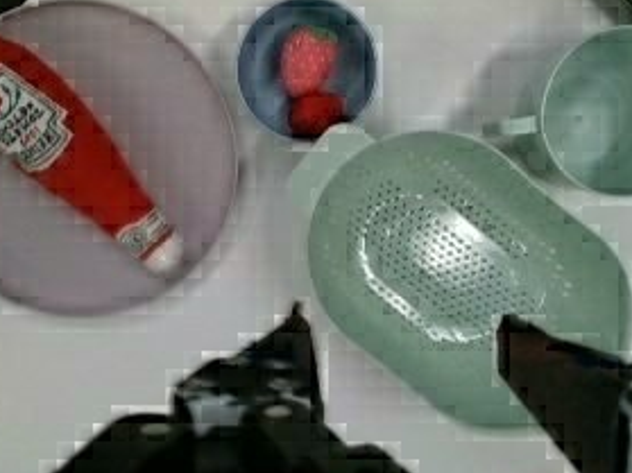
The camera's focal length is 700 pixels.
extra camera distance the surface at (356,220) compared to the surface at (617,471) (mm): 395
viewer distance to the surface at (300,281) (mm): 576
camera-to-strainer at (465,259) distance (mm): 537
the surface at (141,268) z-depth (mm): 559
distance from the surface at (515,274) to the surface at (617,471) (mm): 416
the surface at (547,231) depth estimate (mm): 513
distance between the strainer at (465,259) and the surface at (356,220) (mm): 88
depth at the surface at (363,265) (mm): 531
